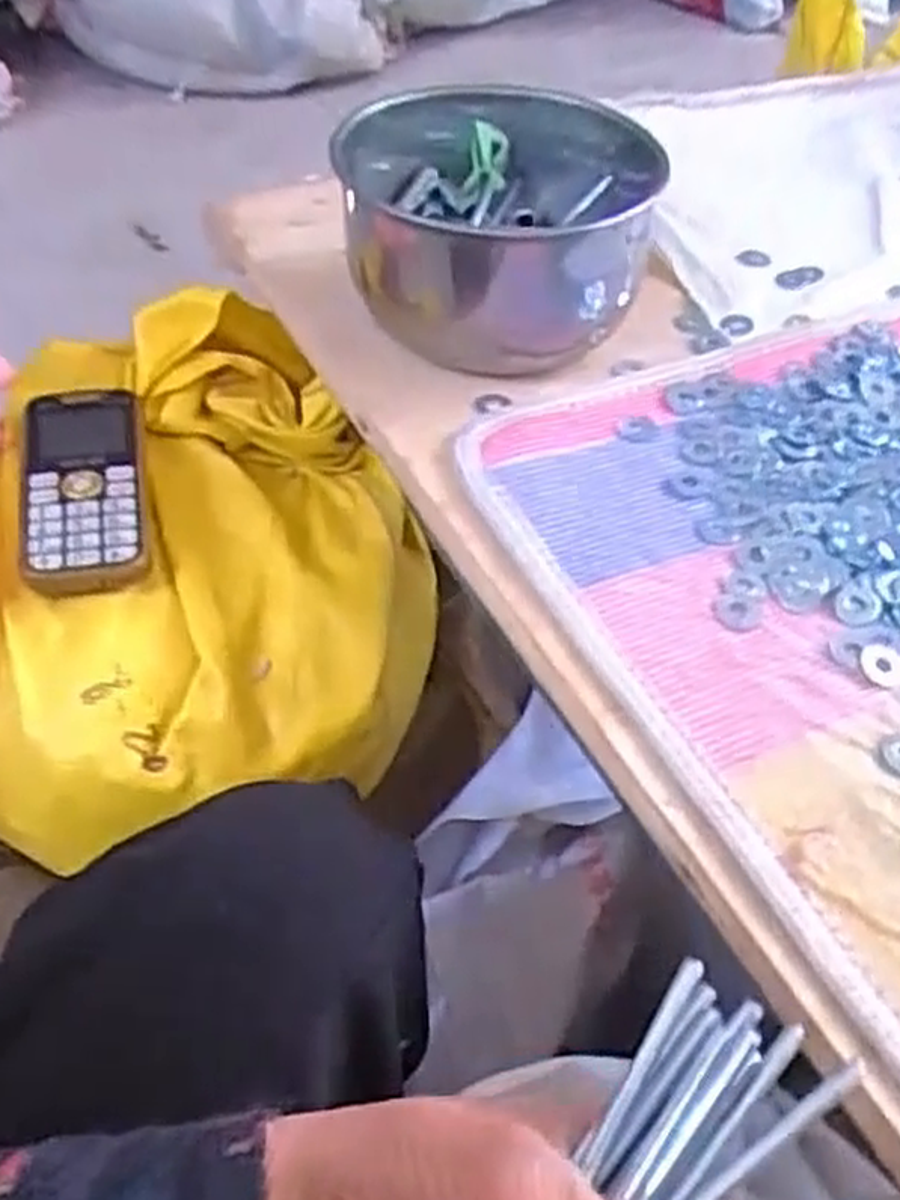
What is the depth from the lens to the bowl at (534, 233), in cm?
59.5
